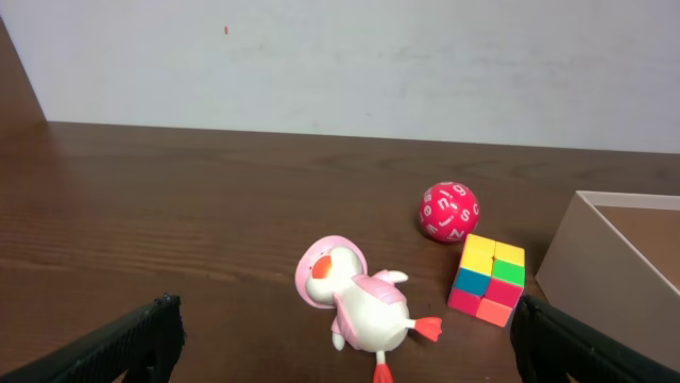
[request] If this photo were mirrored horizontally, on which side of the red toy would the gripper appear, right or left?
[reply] right
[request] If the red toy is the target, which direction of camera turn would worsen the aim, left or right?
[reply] left
